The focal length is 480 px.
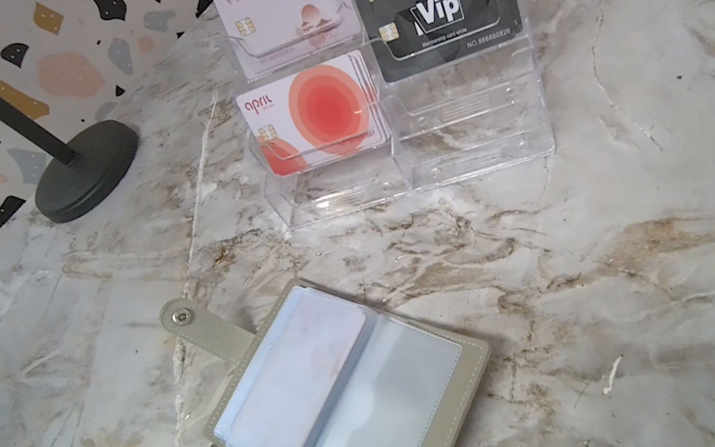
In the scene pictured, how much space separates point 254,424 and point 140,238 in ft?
0.777

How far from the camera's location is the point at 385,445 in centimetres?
23.0

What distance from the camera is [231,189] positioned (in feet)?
1.415

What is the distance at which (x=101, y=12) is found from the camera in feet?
2.178

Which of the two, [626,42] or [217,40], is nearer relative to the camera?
[626,42]

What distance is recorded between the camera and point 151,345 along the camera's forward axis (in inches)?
14.89

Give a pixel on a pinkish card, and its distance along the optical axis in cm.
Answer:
(311,357), 28.2 cm

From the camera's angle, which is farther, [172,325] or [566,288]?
[172,325]

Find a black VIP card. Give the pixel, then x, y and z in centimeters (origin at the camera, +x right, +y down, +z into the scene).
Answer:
[437,16], at (5.0, -11.4, 29.2)

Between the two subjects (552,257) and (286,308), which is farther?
(286,308)

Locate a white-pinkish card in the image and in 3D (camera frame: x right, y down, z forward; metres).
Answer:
(282, 10), at (-0.043, -0.126, 0.335)

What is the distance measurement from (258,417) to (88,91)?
0.538 m

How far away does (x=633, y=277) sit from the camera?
0.723 ft

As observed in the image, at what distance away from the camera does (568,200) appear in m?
0.263

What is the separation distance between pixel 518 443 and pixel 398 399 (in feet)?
0.206

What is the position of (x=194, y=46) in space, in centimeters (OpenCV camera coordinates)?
(-17.7, -18.6, 61.7)

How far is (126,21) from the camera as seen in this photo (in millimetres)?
680

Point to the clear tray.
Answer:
[443,165]

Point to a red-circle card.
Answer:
(323, 111)

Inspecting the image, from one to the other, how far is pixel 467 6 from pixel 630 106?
114 mm

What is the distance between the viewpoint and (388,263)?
306 mm

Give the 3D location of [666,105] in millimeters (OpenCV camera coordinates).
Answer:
(184, -66, 261)
